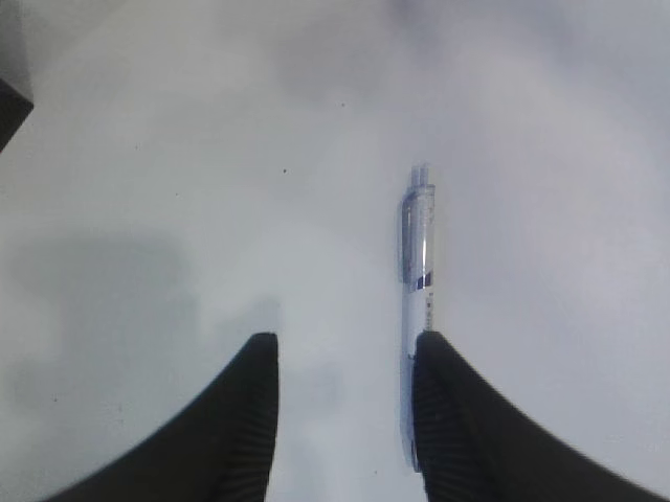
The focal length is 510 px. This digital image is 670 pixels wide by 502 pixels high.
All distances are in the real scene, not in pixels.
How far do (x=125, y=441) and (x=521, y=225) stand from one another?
233 millimetres

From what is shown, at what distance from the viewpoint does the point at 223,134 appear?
274 mm

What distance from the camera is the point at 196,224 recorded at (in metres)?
0.27

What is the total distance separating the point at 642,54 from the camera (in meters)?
0.25

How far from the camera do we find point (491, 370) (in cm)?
25.3

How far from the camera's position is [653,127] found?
0.820 ft

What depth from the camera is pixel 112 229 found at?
279mm

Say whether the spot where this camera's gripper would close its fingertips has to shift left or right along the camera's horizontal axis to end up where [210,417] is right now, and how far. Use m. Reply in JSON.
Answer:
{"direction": "left", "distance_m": 0.022}

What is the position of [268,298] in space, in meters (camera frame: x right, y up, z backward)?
(-0.035, -0.034, -0.267)

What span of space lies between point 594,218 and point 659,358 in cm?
7.2

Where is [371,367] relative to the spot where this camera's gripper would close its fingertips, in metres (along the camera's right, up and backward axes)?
(0.016, -0.036, -0.139)

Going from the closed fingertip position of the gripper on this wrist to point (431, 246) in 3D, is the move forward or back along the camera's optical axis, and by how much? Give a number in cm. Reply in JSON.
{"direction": "forward", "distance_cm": 13.2}

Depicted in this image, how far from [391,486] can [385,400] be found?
0.138 ft

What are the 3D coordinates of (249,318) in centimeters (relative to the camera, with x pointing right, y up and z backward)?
(-4.5, -4.4, -26.8)

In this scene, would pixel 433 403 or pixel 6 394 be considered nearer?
pixel 433 403

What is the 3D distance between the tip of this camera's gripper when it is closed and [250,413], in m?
0.04

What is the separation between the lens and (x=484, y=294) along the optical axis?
0.26 metres

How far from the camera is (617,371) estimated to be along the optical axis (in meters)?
0.25

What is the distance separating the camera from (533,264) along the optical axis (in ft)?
0.83

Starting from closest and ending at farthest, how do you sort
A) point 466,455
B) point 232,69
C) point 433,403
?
1. point 466,455
2. point 433,403
3. point 232,69

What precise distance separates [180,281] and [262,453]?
0.610 ft

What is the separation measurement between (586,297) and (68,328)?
0.877ft

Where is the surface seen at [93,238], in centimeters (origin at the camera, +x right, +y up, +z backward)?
(-13.1, -0.3, -28.0)

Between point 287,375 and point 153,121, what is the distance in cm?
15.3

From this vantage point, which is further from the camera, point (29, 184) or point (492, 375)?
point (29, 184)

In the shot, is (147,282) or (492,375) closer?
(492,375)

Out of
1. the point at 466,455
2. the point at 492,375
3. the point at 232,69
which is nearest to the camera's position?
the point at 466,455
